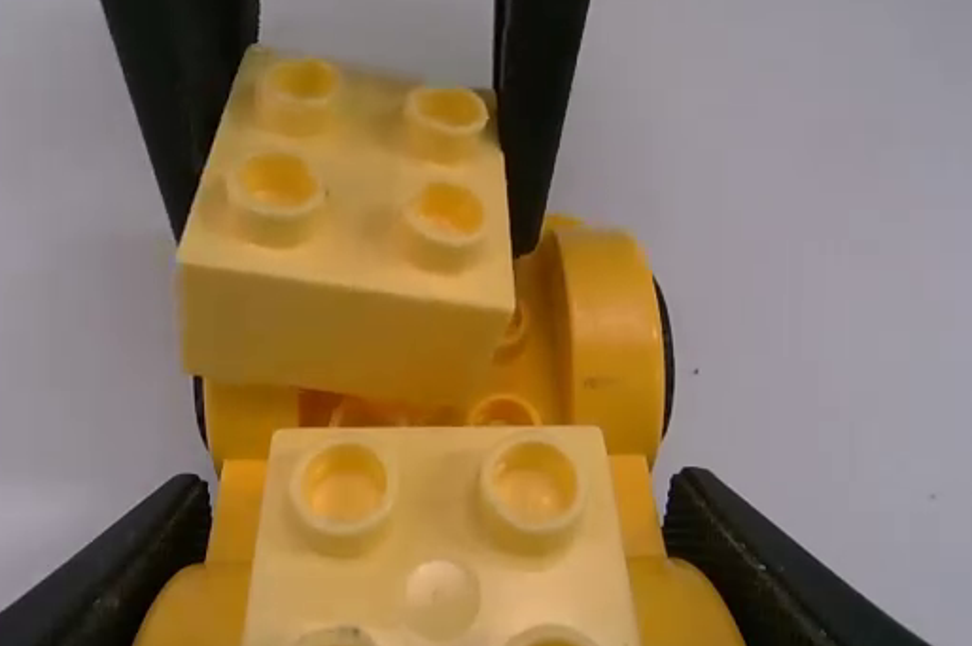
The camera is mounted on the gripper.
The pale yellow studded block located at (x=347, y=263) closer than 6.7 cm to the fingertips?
yes
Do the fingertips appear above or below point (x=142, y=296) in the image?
below
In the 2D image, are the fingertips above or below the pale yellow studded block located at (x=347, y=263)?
below
